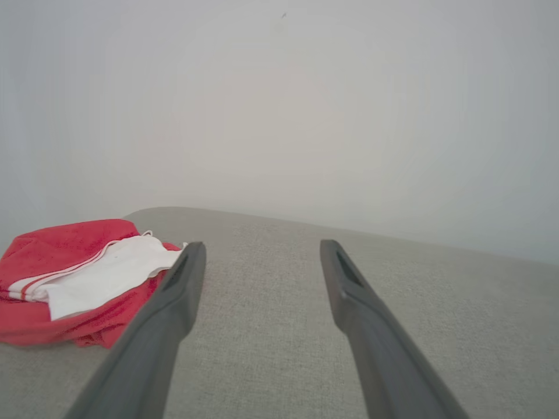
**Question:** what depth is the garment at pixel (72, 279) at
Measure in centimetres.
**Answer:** Roughly 23.6 cm

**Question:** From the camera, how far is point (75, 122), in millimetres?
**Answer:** Roughly 568 mm

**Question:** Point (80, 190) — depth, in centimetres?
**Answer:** Roughly 63.4 cm

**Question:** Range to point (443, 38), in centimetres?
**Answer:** Roughly 46.4 cm

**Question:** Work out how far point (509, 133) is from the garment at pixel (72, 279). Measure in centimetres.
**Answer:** Roughly 71.2 cm

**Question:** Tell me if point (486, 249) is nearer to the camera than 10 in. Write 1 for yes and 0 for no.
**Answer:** 0

